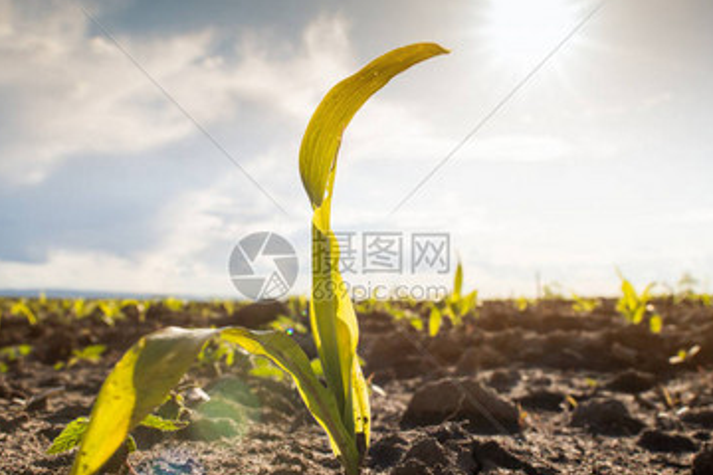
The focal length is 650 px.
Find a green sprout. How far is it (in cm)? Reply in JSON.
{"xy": [280, 349], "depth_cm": 18.6}
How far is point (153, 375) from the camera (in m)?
0.138
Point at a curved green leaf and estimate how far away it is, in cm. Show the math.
Position in the image: (327, 246)
Edges: (351, 76), (359, 452)
Span in the image = √((359 − 351)² + (452 − 76)²) = 376 px
True span ≈ 11.2 cm
Distance from the camera = focal length × true span / span in the image = 650 × 11.2 / 376 = 19.4 cm
